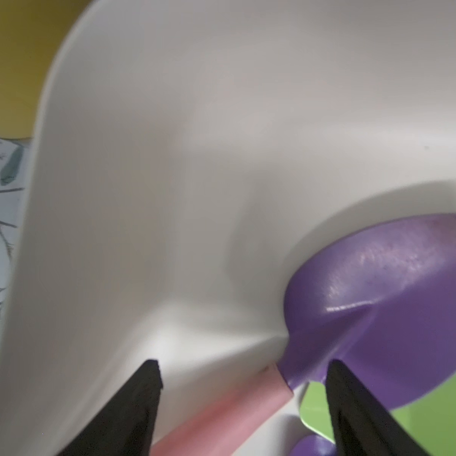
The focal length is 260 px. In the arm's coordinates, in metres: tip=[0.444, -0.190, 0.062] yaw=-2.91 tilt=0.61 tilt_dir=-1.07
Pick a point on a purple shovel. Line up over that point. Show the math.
Purple shovel: pixel (395, 300)
Where the gripper would land: (256, 336)
Gap right in the image ≈ 0.067 m
Gap up in the image ≈ 0.021 m
Image right, in the arm's axes = (cos(yaw), sin(yaw)) = (cos(-2.91), sin(-2.91)) = (-0.973, -0.230)
Image up, in the arm's axes = (-sin(yaw), cos(yaw)) = (0.230, -0.973)
Move = gap right * image right + gap up * image up = 0.067 * (-0.973, -0.230) + 0.021 * (0.230, -0.973) = (-0.060, -0.036) m
Target = tip + move = (0.444, -0.190) + (-0.060, -0.036) = (0.384, -0.226) m
Length of the move = sqrt((-0.060)^2 + (-0.036)^2) = 0.070 m
Lined up to begin with (within 0.02 m)? 0.070 >= 0.02, so no
